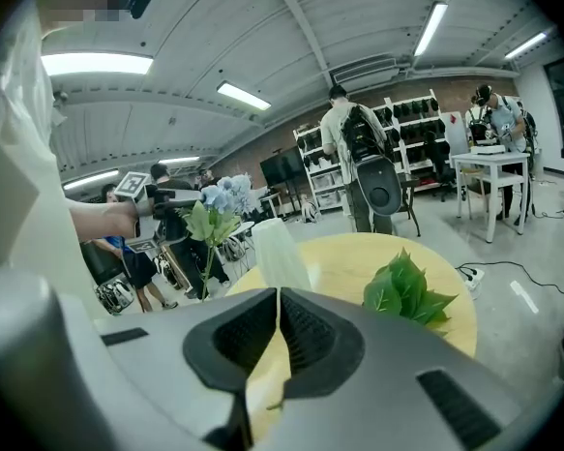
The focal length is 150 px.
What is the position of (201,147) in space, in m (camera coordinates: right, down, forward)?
(-2.453, -2.341, 3.758)

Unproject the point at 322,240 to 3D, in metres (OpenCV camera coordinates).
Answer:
(0.160, 0.060, 0.563)

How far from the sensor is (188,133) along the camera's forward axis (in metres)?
2.68

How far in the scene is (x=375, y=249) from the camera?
392mm

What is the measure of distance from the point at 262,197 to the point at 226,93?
2567 mm

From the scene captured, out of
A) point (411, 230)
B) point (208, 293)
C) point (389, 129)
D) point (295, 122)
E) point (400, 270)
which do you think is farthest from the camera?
point (295, 122)

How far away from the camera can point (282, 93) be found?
2440 millimetres

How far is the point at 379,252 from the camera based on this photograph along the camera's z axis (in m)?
0.37

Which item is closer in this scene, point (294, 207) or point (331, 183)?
point (331, 183)

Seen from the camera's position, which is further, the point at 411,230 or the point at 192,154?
the point at 192,154

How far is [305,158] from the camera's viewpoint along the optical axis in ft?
9.52

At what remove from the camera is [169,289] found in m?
1.98

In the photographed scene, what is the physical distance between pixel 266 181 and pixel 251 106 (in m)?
1.92

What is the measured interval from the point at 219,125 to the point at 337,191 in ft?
10.48

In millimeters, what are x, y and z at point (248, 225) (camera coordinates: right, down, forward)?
(-376, 7, 1597)

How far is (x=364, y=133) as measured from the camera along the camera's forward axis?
0.93 meters

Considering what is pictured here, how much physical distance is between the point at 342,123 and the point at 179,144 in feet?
13.01

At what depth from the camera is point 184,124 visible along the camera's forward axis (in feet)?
7.50

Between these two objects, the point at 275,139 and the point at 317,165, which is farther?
the point at 275,139

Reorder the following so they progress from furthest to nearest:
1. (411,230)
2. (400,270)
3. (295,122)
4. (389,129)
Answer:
1. (295,122)
2. (389,129)
3. (411,230)
4. (400,270)

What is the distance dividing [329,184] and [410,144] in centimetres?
179.4

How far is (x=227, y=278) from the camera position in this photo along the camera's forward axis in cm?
189.4

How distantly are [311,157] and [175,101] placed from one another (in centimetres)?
269.6
